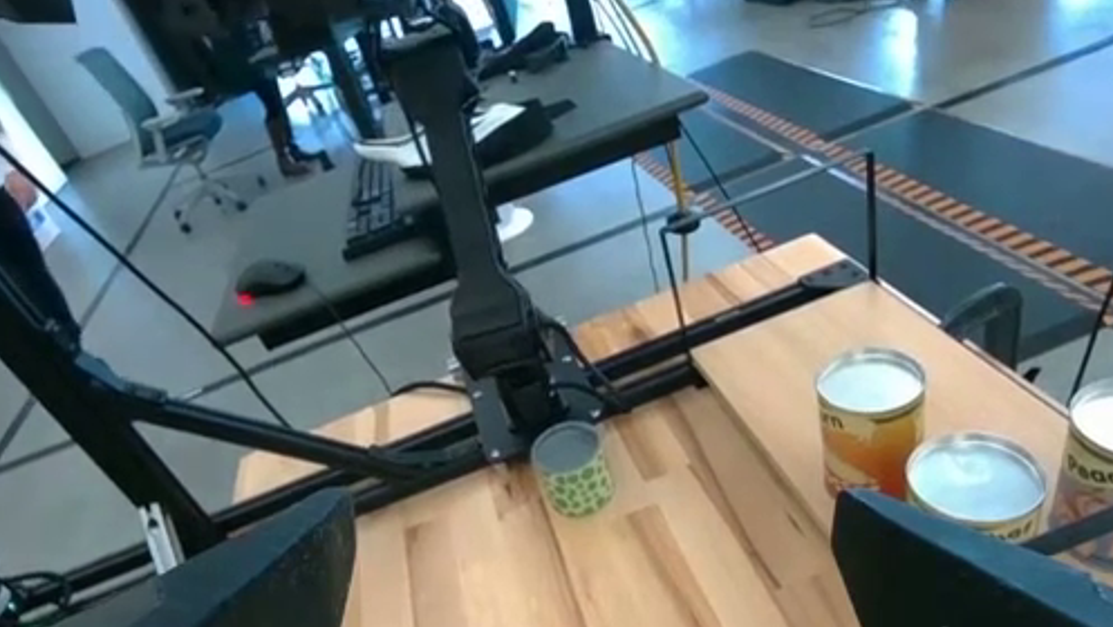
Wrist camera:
### In this photo, with respect to the carried can near (x=973, y=473), does the green dotted can near (x=569, y=462) appear left or right?
Left.

### The green dotted can near (x=569, y=462) is the target. Does the carried can near (x=973, y=473) need to go farther from the camera or closer to it to reach it? Answer with one word.
Farther.

### Is the green dotted can near (x=569, y=462) too wide for the robot's fingers, which open to 3.9 centimeters?
Yes.

